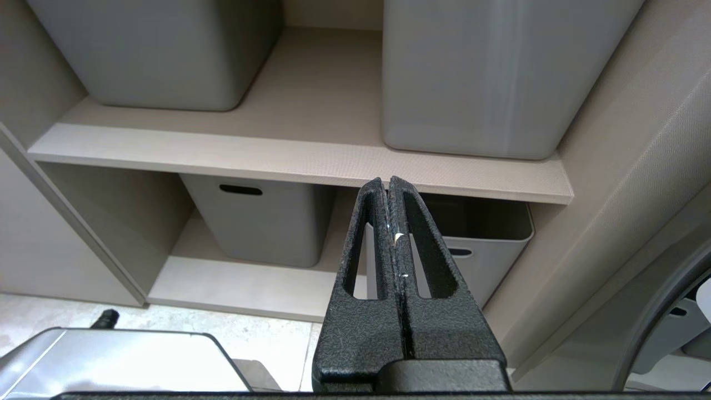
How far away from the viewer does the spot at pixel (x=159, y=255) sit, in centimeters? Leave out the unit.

76.8

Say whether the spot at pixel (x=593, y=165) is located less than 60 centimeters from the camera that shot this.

yes

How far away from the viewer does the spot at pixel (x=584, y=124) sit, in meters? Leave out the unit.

0.401

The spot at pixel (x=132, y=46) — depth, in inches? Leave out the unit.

17.5

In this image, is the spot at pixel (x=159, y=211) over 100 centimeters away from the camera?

no

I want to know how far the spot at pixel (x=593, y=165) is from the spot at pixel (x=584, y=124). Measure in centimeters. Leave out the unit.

4.8

